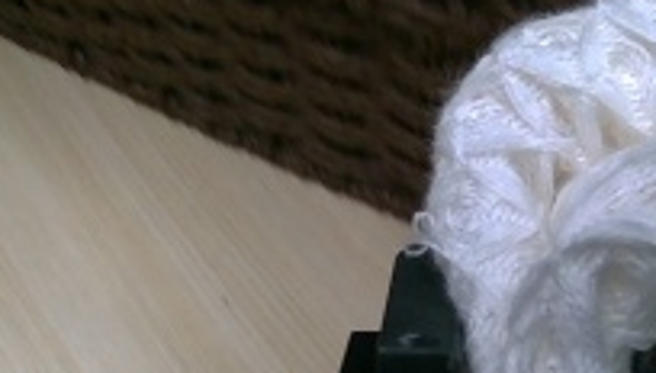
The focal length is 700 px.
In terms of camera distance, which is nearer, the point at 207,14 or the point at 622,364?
the point at 622,364

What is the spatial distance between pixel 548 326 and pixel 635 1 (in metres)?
0.039

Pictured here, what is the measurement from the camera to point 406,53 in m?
0.162

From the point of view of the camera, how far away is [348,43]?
0.560 ft

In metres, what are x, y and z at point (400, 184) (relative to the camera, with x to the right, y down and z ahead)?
(0.020, 0.000, 0.194)

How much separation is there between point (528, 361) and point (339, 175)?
0.138 meters

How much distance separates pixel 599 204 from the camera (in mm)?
68

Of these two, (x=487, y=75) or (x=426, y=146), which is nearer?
(x=487, y=75)

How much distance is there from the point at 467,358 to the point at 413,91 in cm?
10.1

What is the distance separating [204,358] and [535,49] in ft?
0.419

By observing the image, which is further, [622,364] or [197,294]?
[197,294]

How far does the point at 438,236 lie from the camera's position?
8.4 centimetres

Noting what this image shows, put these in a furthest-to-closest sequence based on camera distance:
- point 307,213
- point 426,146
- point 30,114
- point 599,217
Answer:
1. point 30,114
2. point 307,213
3. point 426,146
4. point 599,217

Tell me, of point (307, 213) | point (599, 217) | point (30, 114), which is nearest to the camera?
point (599, 217)

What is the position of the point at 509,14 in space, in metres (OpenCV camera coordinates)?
(0.037, -0.034, 0.139)

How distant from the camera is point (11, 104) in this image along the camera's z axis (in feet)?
0.792

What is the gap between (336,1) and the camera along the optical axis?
0.164 metres

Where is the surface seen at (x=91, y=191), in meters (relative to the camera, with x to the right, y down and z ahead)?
(-0.067, 0.002, 0.217)

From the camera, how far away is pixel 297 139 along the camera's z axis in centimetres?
20.6

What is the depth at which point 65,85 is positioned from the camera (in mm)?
246

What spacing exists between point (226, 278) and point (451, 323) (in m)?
0.125

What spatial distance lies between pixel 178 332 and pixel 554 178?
0.430 ft

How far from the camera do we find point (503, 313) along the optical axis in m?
0.075
